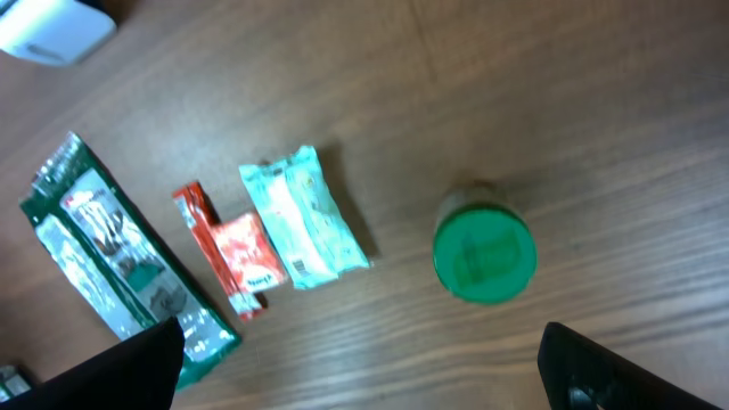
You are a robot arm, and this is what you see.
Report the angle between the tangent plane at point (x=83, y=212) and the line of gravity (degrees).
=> 83 degrees
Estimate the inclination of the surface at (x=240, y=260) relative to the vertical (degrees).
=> 86 degrees
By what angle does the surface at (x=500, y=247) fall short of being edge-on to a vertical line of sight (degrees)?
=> 88 degrees
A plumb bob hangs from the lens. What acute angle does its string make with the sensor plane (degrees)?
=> 70 degrees
